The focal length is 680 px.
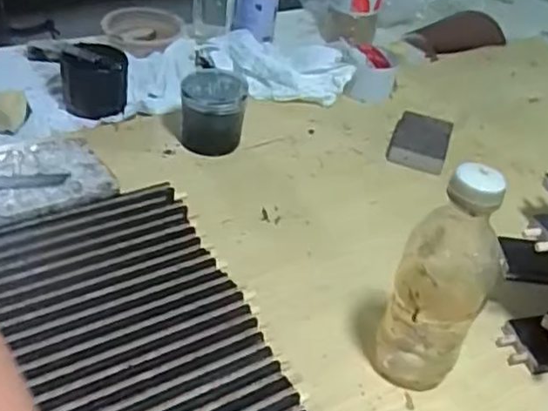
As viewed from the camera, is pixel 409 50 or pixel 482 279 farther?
pixel 409 50

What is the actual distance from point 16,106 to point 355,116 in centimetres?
44.7

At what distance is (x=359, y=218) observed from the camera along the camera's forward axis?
0.781 m

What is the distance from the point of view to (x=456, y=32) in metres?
1.196

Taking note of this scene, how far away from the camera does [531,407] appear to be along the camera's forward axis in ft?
2.008

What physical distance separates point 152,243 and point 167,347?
0.389 feet

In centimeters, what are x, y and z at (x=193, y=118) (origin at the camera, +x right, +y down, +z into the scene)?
(-9.6, -10.4, 80.7)

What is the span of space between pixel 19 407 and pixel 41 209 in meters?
0.294

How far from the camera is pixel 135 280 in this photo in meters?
0.580

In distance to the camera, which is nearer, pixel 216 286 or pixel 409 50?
pixel 216 286

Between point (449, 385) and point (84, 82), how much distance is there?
1.871 ft

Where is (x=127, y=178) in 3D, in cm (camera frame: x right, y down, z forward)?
(-17.8, -3.3, 81.9)

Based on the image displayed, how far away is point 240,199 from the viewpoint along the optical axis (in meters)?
0.781

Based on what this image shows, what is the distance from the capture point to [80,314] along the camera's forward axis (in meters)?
0.540

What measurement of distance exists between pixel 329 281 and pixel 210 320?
0.546 feet

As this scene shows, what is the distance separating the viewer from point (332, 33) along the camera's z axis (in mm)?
1158

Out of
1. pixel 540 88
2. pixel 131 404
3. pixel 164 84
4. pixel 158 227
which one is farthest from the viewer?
pixel 540 88

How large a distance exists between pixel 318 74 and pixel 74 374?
0.582m

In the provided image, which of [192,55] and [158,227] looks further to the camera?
[192,55]

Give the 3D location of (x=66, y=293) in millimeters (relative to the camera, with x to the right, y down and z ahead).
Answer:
(-172, 72, 558)

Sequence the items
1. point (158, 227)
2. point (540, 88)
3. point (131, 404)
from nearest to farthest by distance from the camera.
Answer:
point (131, 404) → point (158, 227) → point (540, 88)

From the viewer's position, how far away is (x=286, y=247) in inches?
29.09

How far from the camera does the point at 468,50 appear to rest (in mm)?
1195
